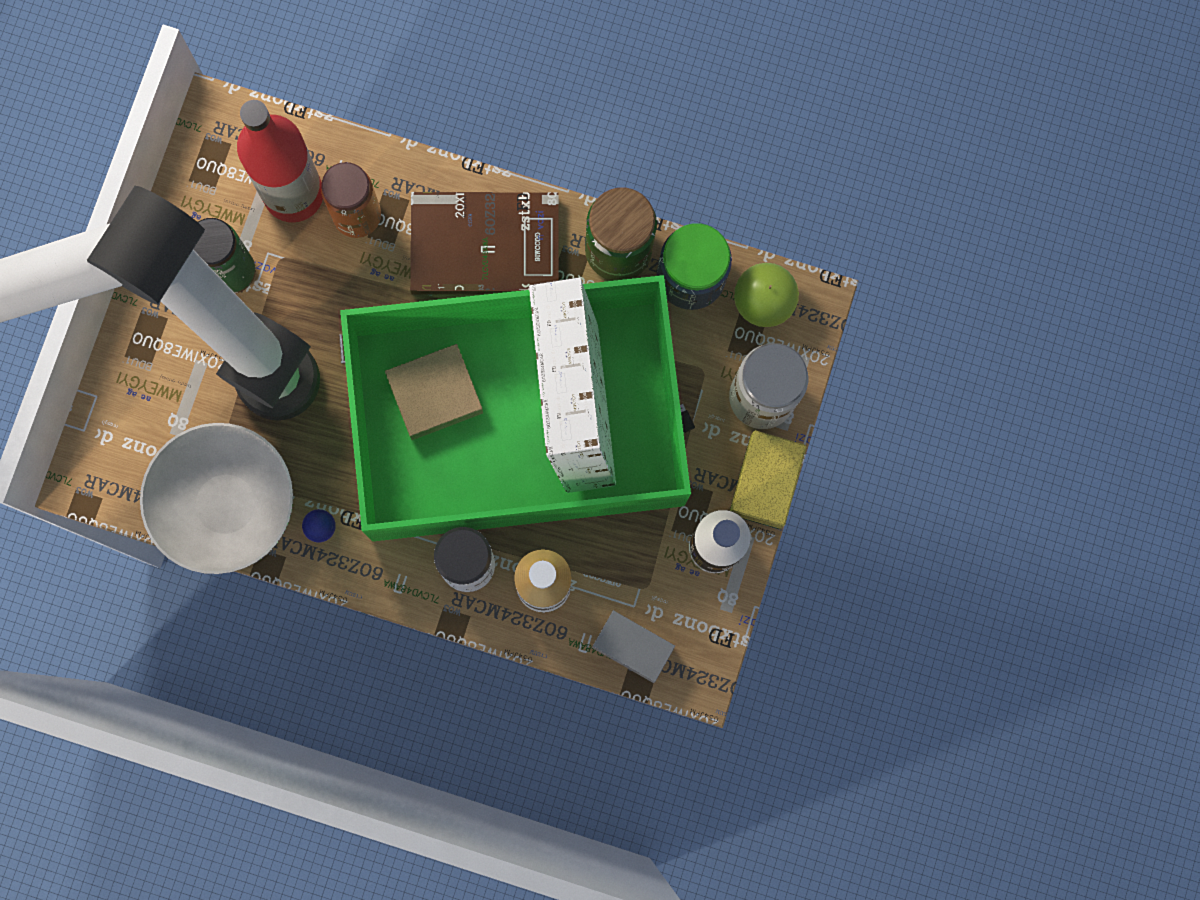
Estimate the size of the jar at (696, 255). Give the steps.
True span ≈ 10.8 cm
Endpoints: (685, 308), (703, 224)
Apparent span = √((703 − 685)² + (308 − 224)²) = 86 px
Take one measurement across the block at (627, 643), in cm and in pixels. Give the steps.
True span ≈ 8.4 cm
Endpoints: (603, 629), (664, 664)
Apparent span = √((664 − 603)² + (664 − 629)²) = 70 px
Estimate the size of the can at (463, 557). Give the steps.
True span ≈ 7.3 cm
Endpoints: (442, 536), (487, 581)
Apparent span = √((487 − 442)² + (581 − 536)²) = 64 px
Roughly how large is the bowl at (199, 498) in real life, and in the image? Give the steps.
True span ≈ 17.8 cm
Endpoints: (140, 498), (292, 498)
Apparent span = 292 − 140 = 152 px
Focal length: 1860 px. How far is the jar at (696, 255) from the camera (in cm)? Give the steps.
Depth = focal length × true span ÷ apparent span = 1860 × 10.8 ÷ 86 = 233.6 cm
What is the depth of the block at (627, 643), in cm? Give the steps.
Depth = focal length × true span ÷ apparent span = 1860 × 8.4 ÷ 70 = 223.2 cm
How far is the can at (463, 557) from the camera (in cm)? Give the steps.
Depth = focal length × true span ÷ apparent span = 1860 × 7.3 ÷ 64 = 212.2 cm
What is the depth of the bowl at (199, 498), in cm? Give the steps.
Depth = focal length × true span ÷ apparent span = 1860 × 17.8 ÷ 152 = 217.8 cm
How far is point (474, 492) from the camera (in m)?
2.257
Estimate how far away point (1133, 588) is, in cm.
300.1
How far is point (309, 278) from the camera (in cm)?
229.6
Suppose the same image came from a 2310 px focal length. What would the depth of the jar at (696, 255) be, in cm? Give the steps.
Depth = focal length × true span ÷ apparent span = 2310 × 10.8 ÷ 86 = 290.1 cm
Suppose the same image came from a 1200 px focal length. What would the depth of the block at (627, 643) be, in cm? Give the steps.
Depth = focal length × true span ÷ apparent span = 1200 × 8.4 ÷ 70 = 144.0 cm
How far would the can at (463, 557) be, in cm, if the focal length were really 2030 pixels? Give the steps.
Depth = focal length × true span ÷ apparent span = 2030 × 7.3 ÷ 64 = 231.5 cm
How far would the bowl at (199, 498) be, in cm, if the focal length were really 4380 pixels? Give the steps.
Depth = focal length × true span ÷ apparent span = 4380 × 17.8 ÷ 152 = 512.9 cm
